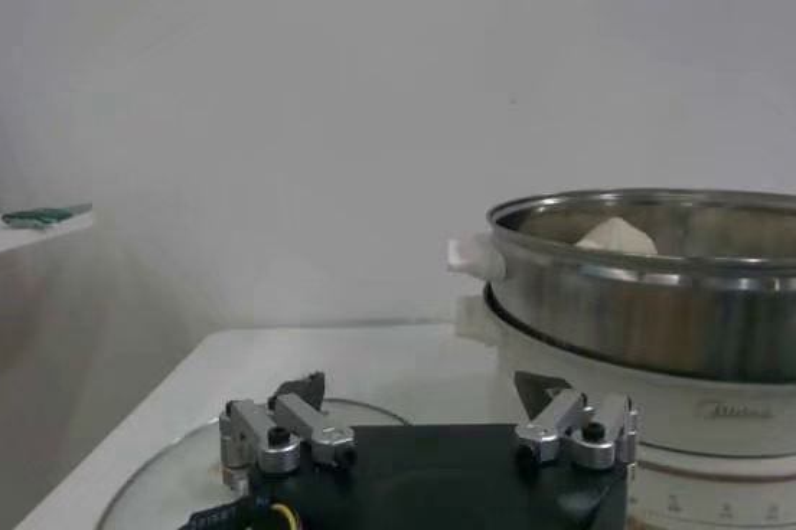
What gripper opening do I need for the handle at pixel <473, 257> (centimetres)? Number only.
4.5
